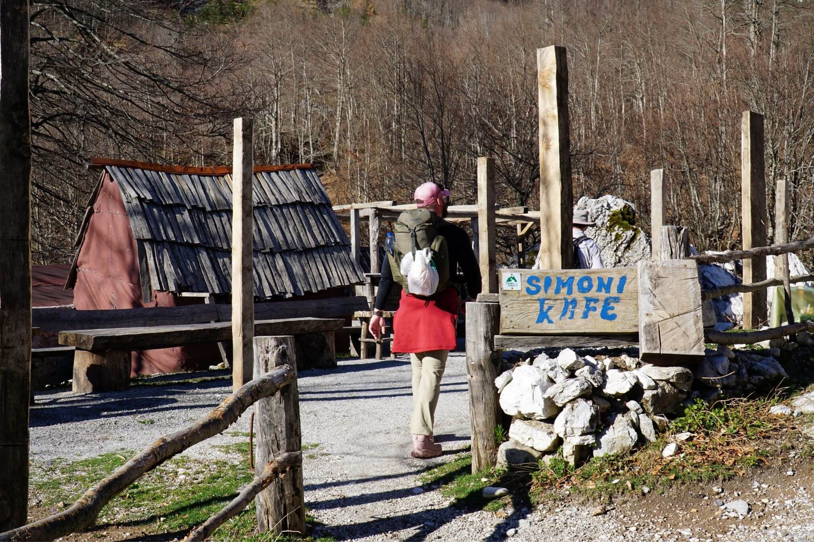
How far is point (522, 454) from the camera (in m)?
4.902
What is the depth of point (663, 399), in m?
4.840
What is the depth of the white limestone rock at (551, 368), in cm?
497.7
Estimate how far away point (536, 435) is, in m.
4.879
